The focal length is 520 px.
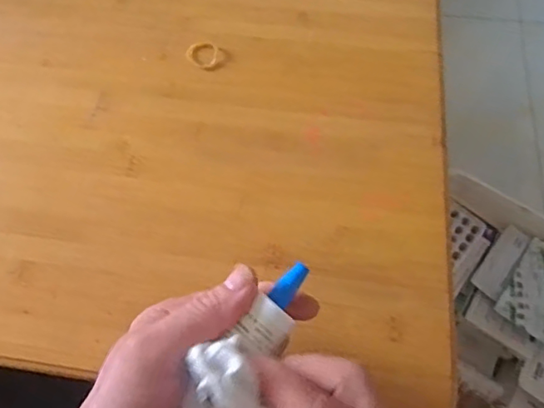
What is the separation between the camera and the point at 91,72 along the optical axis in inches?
17.53

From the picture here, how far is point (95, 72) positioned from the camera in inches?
17.53

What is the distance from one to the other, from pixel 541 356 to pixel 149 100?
47.4 centimetres

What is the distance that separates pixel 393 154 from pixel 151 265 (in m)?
0.207

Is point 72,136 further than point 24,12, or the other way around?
point 24,12

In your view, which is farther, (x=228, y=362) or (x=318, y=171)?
(x=318, y=171)

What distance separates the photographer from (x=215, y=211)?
40.5cm

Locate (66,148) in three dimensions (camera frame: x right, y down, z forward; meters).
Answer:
(-0.169, -0.046, 0.417)

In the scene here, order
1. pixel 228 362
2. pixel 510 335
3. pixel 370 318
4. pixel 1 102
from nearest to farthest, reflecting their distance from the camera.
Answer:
pixel 228 362 → pixel 370 318 → pixel 1 102 → pixel 510 335

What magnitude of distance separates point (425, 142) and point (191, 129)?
0.622ft

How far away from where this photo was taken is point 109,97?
437 millimetres

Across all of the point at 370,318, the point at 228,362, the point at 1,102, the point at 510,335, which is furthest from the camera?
the point at 510,335

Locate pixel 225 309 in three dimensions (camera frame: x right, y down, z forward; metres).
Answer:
(-0.025, 0.053, 0.280)

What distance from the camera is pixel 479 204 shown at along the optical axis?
60.4 centimetres

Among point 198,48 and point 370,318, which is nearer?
point 370,318

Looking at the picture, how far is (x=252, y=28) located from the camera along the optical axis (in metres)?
0.466

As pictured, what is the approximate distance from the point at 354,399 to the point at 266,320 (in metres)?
0.056

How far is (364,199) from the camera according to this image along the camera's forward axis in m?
0.415

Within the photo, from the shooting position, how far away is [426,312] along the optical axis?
1.254ft

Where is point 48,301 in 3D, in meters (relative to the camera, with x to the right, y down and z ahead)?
(-0.161, 0.069, 0.376)

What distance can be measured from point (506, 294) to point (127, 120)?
0.418m

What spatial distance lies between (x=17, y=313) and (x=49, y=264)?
3.9 cm

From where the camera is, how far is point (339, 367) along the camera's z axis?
0.903 feet
